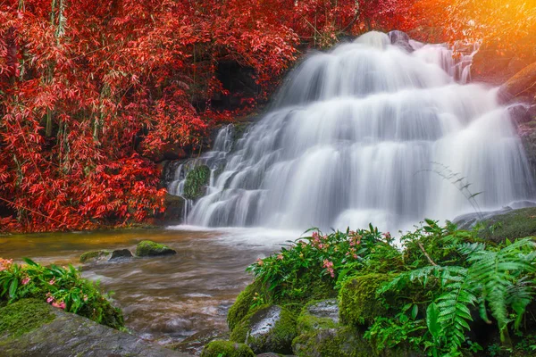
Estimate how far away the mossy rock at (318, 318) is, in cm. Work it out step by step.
Endpoints: (297, 320), (339, 312)
Real size ≈ 30.9 cm
Size in pixels = √((339 - 297)² + (320 - 312)²) = 43 px
Focal length ≈ 390 px
Depth = focal length · real size / size in pixels = 390 · 30.9 / 43 = 280.3 cm
